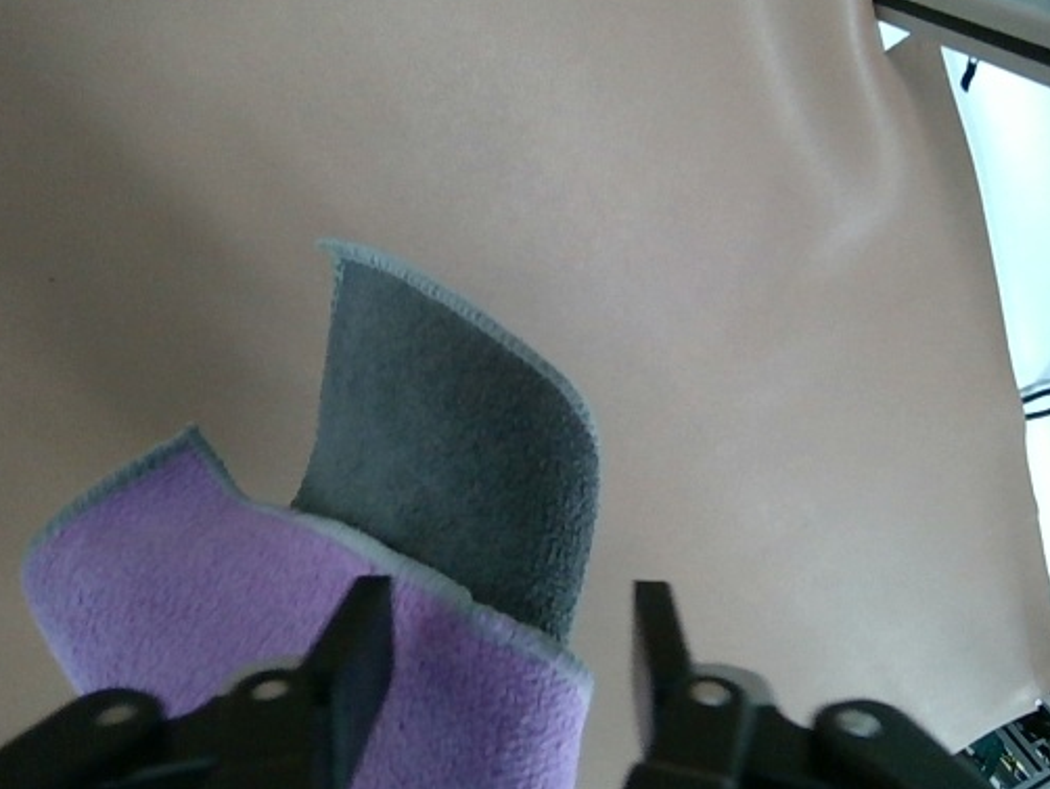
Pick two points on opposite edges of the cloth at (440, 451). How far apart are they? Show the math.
Physical span ≈ 6.5 cm
Edges: (392, 546), (503, 331)
Apparent span = √((503 − 392)² + (546 − 331)²) = 242 px
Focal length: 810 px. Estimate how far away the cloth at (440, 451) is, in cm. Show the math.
Distance = focal length × physical span ÷ apparent span = 810 × 6.5 ÷ 242 = 21.8 cm
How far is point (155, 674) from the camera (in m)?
0.20
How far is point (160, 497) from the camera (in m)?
0.23
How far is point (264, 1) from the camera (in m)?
0.37
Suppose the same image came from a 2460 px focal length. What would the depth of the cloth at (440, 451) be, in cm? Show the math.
Distance = focal length × physical span ÷ apparent span = 2460 × 6.5 ÷ 242 = 66.1 cm
